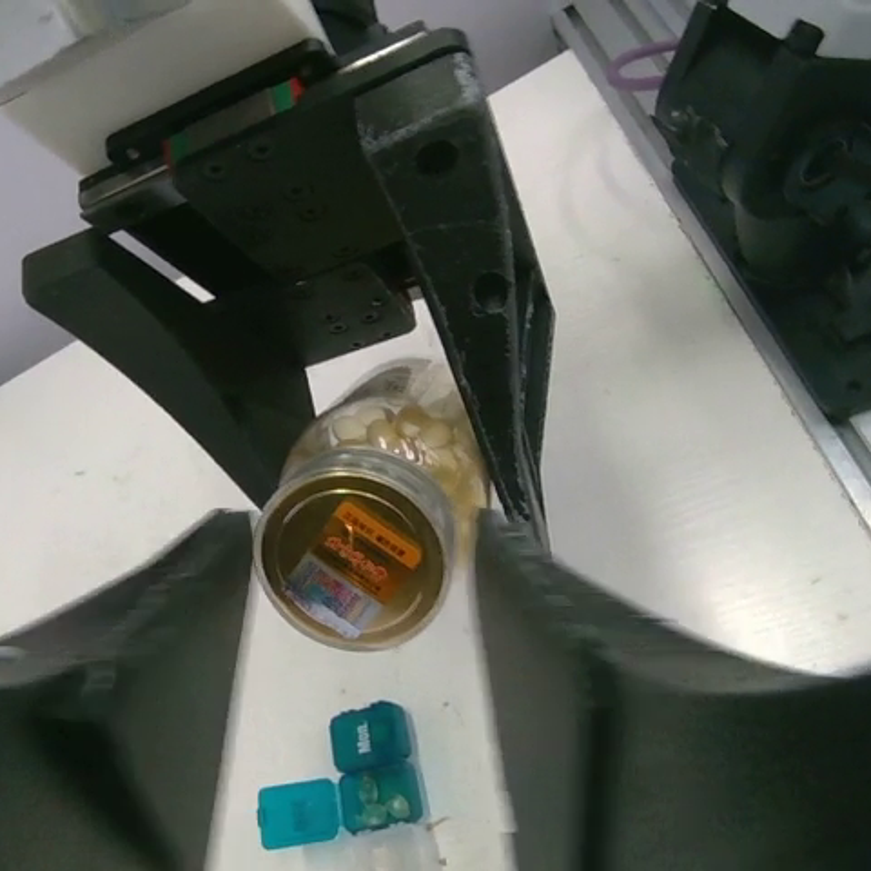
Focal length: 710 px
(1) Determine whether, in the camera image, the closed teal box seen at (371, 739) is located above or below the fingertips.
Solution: Below
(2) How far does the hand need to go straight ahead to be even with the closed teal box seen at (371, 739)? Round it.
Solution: About 0.03 meters
